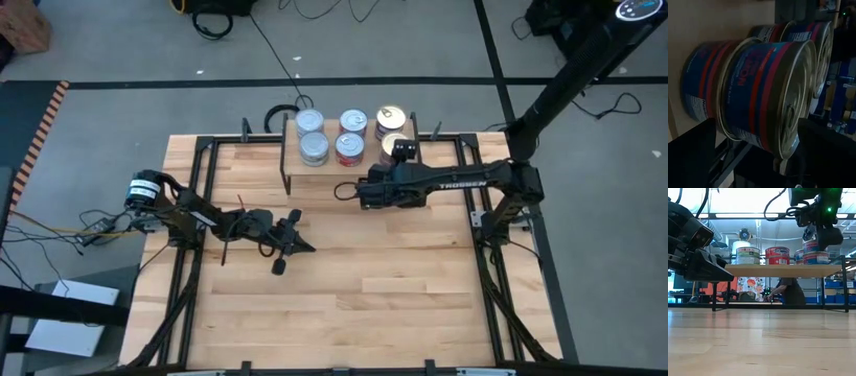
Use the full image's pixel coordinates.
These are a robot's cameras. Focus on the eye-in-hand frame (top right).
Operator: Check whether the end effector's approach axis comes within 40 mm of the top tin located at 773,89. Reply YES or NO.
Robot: YES
